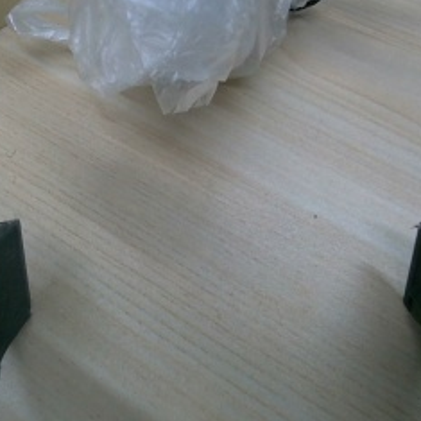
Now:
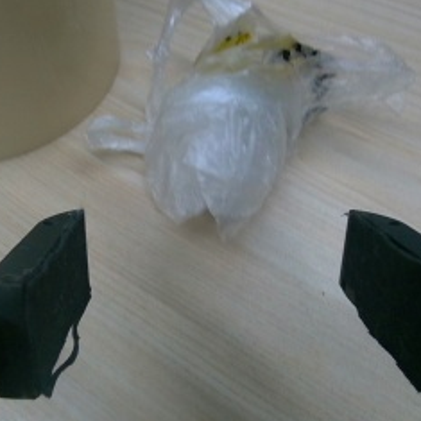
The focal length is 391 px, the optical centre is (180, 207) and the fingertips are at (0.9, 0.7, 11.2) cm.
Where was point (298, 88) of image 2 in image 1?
out of view
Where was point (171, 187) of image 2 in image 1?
[99, 50]
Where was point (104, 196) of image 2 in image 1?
[37, 100]
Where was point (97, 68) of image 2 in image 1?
out of view
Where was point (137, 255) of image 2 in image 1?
[73, 169]
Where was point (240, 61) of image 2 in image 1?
out of view
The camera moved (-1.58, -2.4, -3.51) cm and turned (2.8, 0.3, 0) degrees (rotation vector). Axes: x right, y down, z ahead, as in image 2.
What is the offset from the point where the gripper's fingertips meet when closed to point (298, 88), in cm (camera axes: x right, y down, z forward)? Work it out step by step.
Match in image 1: out of view, so can't triangulate
Estimated depth ≈ 14.0 cm
Right of the camera = (x − centre x) × depth ÷ focal length = (298 − 180) × 14.0 ÷ 391 = 4.2 cm
Down from the camera = (y − centre y) × depth ÷ focal length = (88 − 207) × 14.0 ÷ 391 = -4.3 cm
Offset = (right, down, depth) − fingertips = (4.2, -4.3, 14.0) − (0.9, 0.7, 11.2) = (3.3, -5.0, 2.8) cm
Between the fingers? no
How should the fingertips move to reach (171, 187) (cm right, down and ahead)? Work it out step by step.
Match in image 1: (99, 50)
Lens distortion: small
Corrected for the turn = (99, 50) rotated by (-2.8, -0.3, 0) degrees = (98, 72)
Disparity in y = 72 − 187 = -115 px
Pixels from centre = 72 − 207 = -135 px
Depth = (focal length × move down − pixels from centre × move ahead) ÷ disparity = (391 × (-2.4) − (-135) × (-3.51)) ÷ (-115) = (-938.4 − 473.85) ÷ (-115) = -1412.25 ÷ (-115) = 12.3 cm
Right of the camera = (x − centre x) × depth ÷ focal length = (171 − 180) × 12.3 ÷ 391 = -0.3 cm
Down from the camera = (y − centre y) × depth ÷ focal length = (187 − 207) × 12.3 ÷ 391 = -0.6 cm
Offset = (right, down, depth) − fingertips = (-0.3, -0.6, 12.3) − (0.9, 0.7, 11.2) = (-1.2, -1.3, 1.1) cm
Between the fingers? maybe
